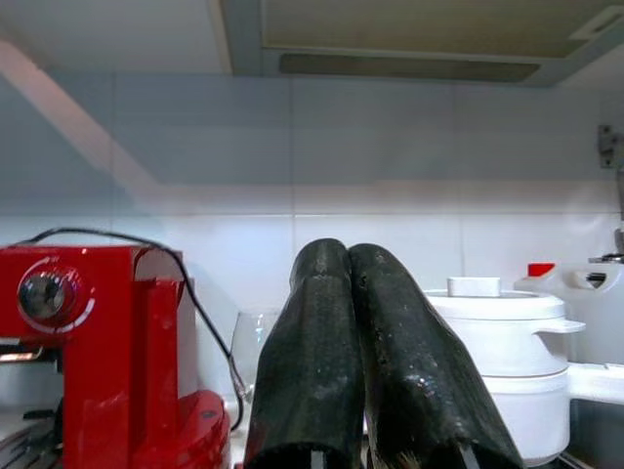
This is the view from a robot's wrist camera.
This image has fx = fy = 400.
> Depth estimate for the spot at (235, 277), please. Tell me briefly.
The spot at (235, 277) sits 613 millimeters from the camera.
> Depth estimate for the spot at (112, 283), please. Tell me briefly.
The spot at (112, 283) sits 398 millimeters from the camera.
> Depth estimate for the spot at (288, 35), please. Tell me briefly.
The spot at (288, 35) sits 535 millimeters from the camera.
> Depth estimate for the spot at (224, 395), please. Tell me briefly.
The spot at (224, 395) sits 583 millimeters from the camera.
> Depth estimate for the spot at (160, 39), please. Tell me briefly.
The spot at (160, 39) sits 540 millimeters from the camera.
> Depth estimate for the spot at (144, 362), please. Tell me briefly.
The spot at (144, 362) sits 418 millimeters from the camera.
